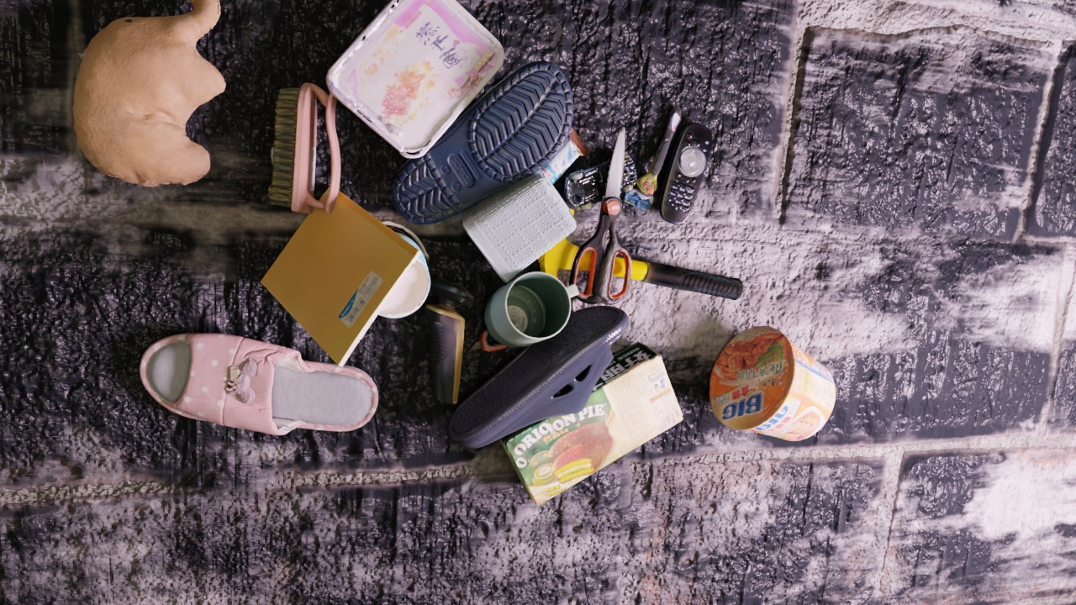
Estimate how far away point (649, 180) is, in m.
1.011
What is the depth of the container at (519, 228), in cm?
93.7
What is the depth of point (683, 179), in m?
1.024
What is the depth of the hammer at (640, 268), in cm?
104.3
